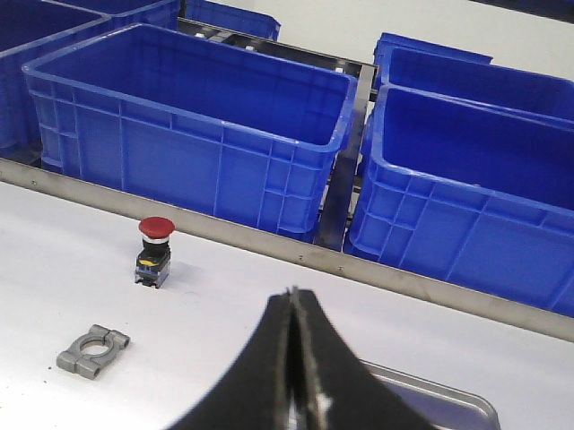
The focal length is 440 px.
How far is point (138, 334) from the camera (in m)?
0.45
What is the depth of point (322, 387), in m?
0.07
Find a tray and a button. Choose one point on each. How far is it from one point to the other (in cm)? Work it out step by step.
Tray: pixel (439, 398), depth ≈ 45.5 cm
Button: pixel (153, 252), depth ≈ 50.4 cm
Difference in the image plane ≈ 33.9 cm
Depth difference = 50.4 − 45.5 = 4.9 cm
Straight-line distance = √(difference in the image plane² + depth difference²) = √(33.9² + 4.9²) = 34.3 cm
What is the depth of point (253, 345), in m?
0.09
